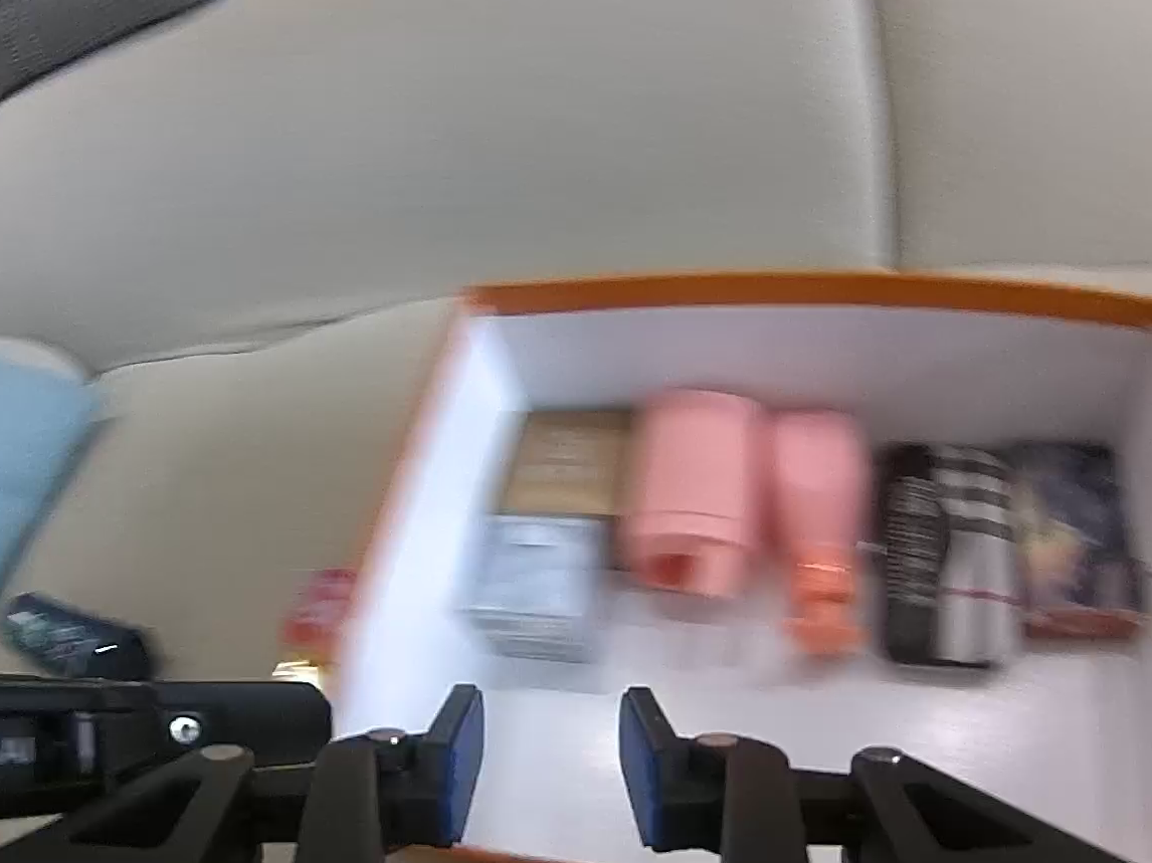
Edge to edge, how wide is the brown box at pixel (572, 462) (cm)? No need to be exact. Roughly 6 centimeters.
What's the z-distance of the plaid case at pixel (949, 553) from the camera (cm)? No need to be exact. About 32 centimeters from the camera.
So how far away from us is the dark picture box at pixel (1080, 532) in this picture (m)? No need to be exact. That's 0.30 meters.
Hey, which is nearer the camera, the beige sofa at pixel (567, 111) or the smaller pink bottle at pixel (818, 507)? Closer: the smaller pink bottle
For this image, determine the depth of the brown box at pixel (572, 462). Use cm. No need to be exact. 36 centimeters or so.
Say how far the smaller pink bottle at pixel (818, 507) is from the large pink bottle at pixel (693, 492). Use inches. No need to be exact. Around 2 inches, point to point.
